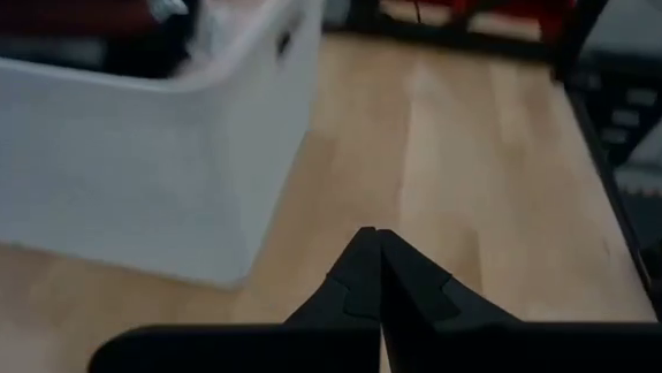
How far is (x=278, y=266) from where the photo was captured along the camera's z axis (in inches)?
13.91

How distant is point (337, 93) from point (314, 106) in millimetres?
48

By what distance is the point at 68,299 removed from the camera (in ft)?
1.057

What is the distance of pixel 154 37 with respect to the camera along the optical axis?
0.242 metres

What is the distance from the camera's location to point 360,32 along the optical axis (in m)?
0.698

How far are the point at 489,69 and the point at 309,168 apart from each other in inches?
16.19

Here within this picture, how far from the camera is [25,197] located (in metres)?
0.262

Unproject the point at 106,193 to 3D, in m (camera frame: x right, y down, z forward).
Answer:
(-0.140, 0.005, 0.237)

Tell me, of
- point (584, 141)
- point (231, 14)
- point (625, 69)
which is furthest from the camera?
point (625, 69)

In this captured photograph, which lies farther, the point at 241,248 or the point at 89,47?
the point at 241,248

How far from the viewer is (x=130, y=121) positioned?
183mm

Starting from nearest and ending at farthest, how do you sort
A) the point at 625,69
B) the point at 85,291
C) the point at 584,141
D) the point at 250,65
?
the point at 250,65
the point at 85,291
the point at 584,141
the point at 625,69

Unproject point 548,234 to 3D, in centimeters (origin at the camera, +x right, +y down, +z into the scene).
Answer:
(23.9, 5.2, 39.8)

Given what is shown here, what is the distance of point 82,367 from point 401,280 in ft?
1.030

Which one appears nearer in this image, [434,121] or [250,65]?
[250,65]

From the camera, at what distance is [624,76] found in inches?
25.40

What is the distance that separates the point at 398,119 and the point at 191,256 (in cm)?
34.8

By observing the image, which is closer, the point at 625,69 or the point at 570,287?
the point at 570,287

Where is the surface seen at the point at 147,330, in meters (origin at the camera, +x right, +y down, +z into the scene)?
(-0.017, 0.014, 0.036)

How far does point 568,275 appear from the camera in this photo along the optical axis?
363mm

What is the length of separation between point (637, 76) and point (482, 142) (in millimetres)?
395

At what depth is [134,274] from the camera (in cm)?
34.0

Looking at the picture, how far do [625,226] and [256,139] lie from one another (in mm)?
424
